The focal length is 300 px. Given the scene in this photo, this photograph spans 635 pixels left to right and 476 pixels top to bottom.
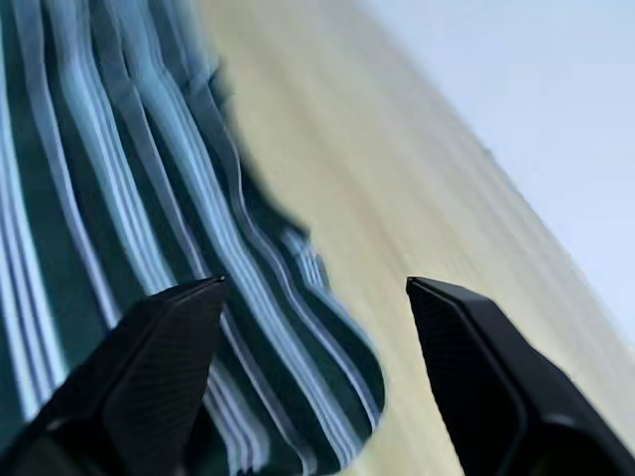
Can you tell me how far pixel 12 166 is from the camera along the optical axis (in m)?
0.111

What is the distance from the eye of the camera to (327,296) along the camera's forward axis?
0.553ft

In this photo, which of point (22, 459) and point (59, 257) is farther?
point (59, 257)

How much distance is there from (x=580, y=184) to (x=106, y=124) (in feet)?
2.033

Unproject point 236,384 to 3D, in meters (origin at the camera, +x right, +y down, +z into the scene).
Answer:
(-0.033, 0.052, 0.122)

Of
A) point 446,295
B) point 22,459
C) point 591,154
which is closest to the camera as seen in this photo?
point 22,459

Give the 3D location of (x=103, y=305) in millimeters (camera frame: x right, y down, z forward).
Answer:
(-76, 18, 107)

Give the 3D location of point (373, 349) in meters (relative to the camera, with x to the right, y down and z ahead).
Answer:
(0.031, 0.053, 0.169)

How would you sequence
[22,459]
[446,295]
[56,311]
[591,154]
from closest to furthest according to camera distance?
[22,459] → [446,295] → [56,311] → [591,154]

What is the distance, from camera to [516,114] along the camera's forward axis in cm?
52.4

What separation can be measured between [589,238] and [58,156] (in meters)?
0.656

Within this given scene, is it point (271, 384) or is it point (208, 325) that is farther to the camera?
point (271, 384)

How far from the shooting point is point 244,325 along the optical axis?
0.135 meters

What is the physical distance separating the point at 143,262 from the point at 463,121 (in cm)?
65.0

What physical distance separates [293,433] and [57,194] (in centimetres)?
13.3

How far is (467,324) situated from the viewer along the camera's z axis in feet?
0.213

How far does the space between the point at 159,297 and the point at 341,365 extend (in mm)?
104

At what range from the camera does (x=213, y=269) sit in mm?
139

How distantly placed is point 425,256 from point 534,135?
42.6 cm

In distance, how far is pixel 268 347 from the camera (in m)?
0.136

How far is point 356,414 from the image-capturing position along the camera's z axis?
14.5 centimetres

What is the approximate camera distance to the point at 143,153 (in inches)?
5.76
